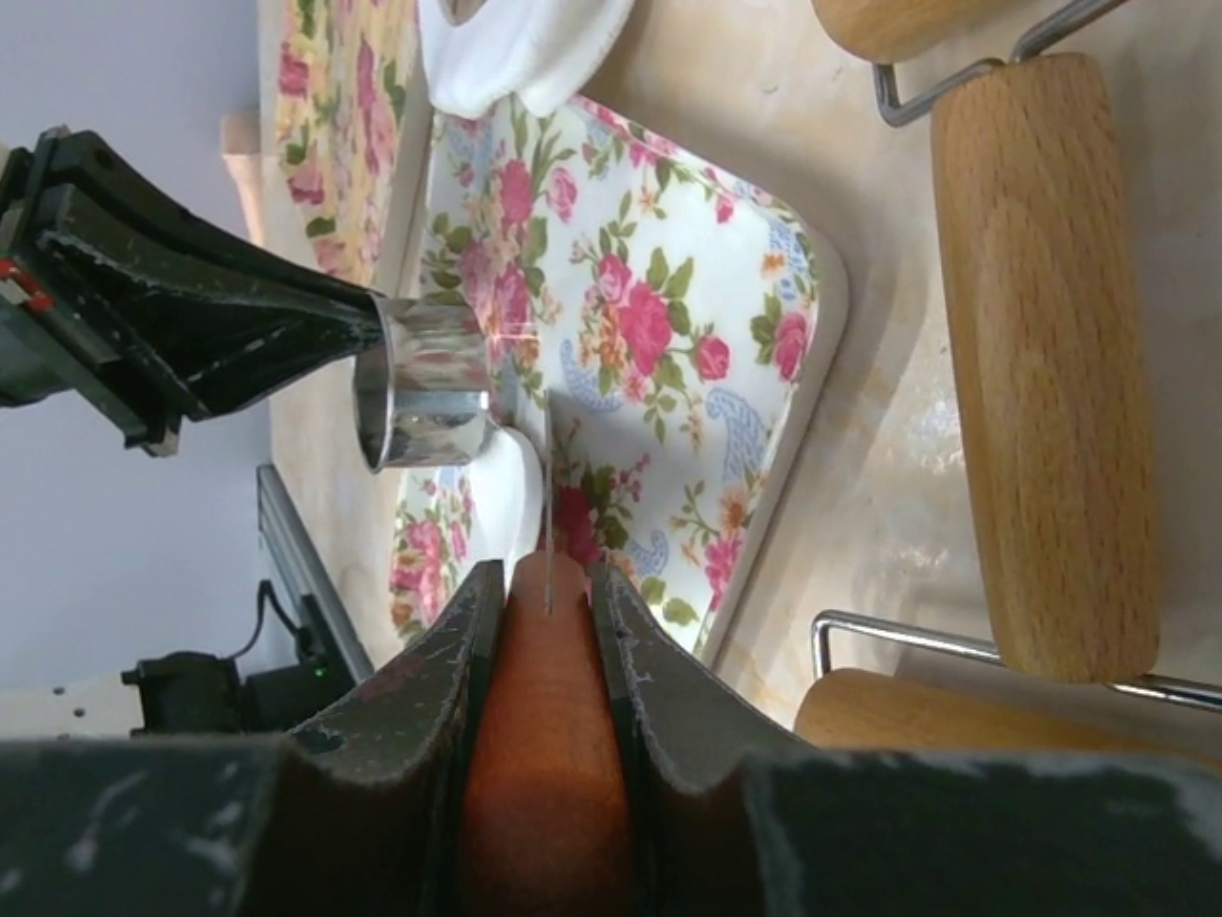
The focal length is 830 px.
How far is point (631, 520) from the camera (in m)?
0.259
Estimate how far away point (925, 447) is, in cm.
16.7
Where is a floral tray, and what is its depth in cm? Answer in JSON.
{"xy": [652, 285], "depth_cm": 23.6}
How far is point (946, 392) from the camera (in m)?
0.162
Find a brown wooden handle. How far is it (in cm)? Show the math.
Pixel: (1024, 134)
Edge pixels: (1015, 66), (1084, 681)
Size in the image = √((1084 − 1015)² + (681 − 66)²) = 619 px
Actual size ≈ 8.8 cm
Distance from the camera = focal length × actual size / size in the image = 830 × 8.8 / 619 = 11.8 cm
